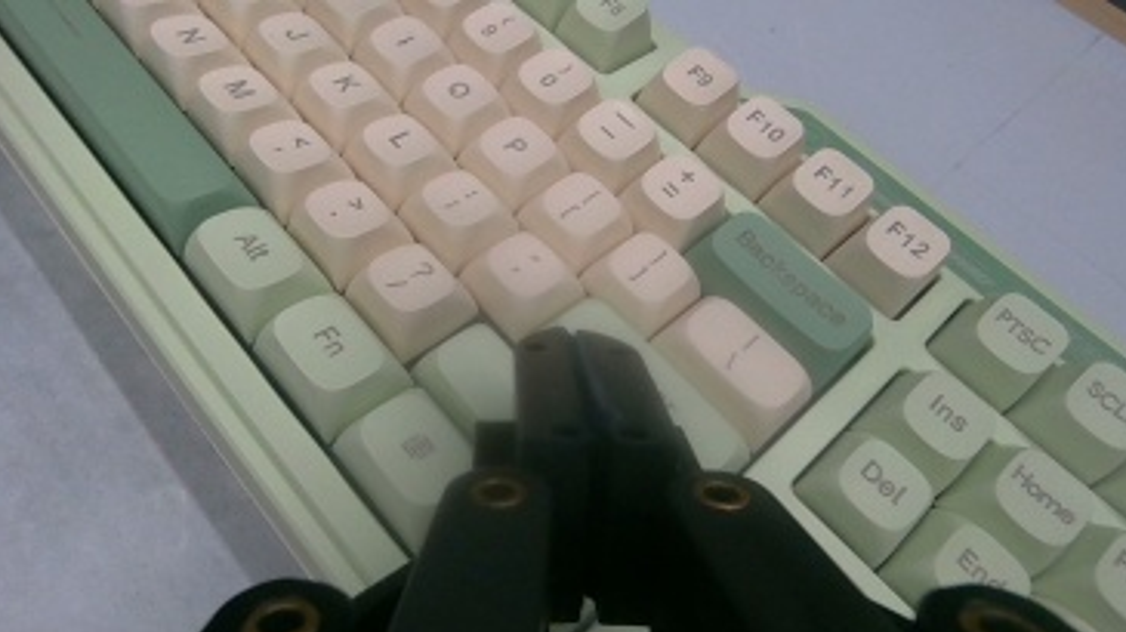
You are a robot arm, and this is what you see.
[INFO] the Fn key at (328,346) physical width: 1.6 centimeters.
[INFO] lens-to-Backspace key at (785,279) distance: 12.7 centimeters.
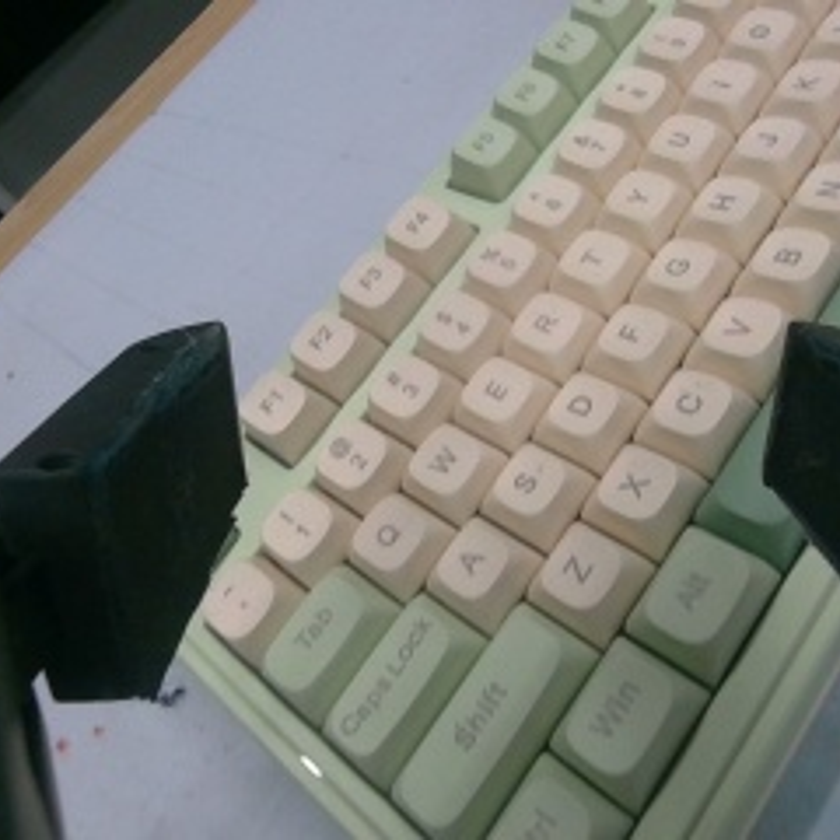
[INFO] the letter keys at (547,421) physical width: 1.5 centimeters.
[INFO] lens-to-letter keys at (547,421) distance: 15.3 centimeters.
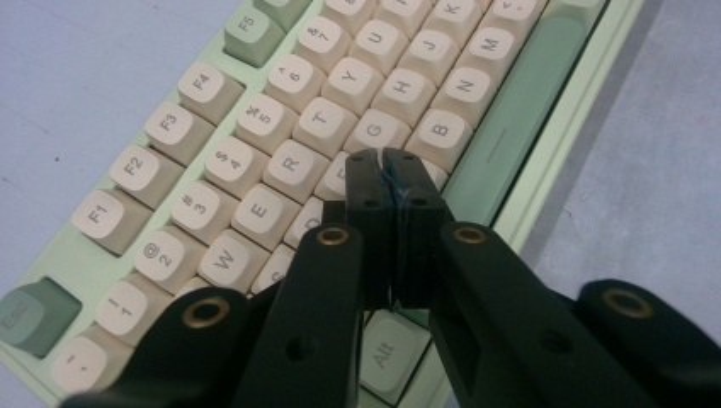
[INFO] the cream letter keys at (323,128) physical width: 1.6 centimeters.
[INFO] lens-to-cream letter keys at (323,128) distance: 12.6 centimeters.
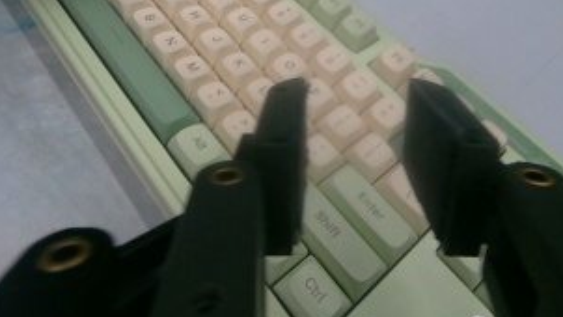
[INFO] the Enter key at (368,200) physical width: 1.5 centimeters.
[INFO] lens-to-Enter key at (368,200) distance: 16.0 centimeters.
